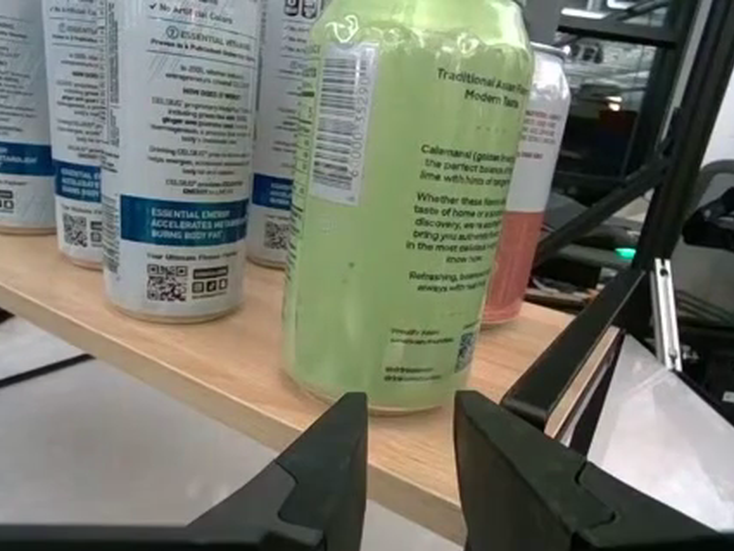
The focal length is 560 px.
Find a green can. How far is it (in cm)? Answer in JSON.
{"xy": [401, 190], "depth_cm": 14.3}
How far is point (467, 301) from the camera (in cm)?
16.3
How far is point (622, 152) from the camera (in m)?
3.797
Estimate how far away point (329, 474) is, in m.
0.071
